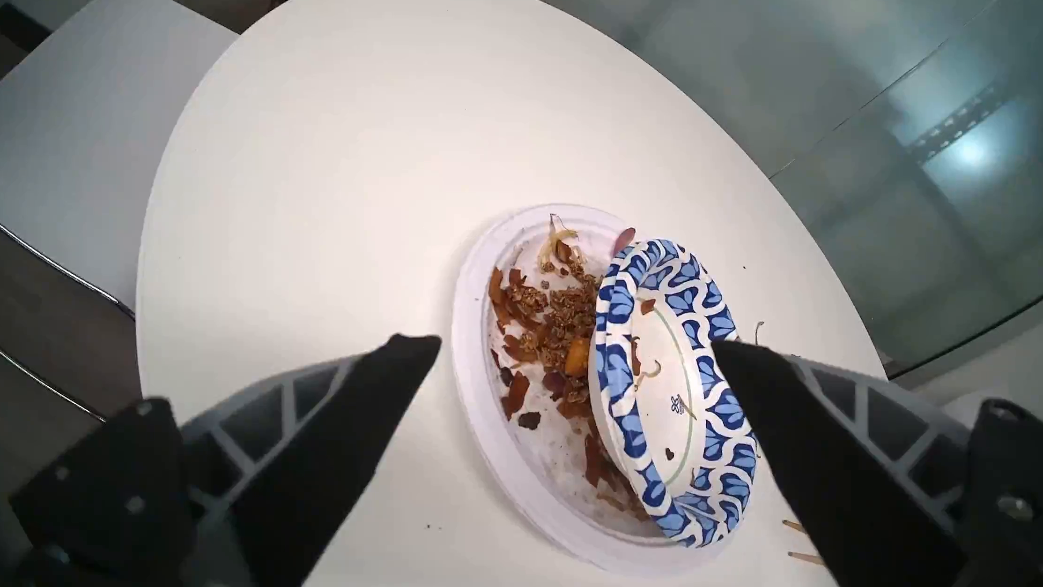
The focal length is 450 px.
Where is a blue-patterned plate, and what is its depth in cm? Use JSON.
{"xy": [675, 428], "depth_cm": 31.1}
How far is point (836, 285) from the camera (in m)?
0.756
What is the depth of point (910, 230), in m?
1.178
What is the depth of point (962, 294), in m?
1.357
